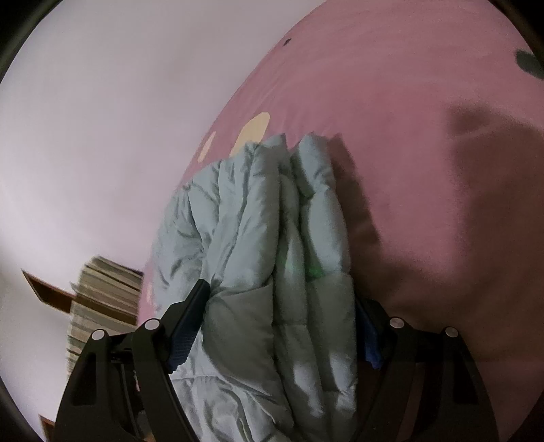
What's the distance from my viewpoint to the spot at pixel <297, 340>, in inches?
3.3
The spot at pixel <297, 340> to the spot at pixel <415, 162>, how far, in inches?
4.2
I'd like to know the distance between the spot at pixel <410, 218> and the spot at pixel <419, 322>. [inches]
1.9
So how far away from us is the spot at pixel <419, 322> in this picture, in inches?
2.6
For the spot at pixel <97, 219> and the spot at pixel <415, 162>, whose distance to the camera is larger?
spot at pixel <97, 219>
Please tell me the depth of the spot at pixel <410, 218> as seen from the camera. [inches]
3.3
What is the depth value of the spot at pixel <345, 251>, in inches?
3.7
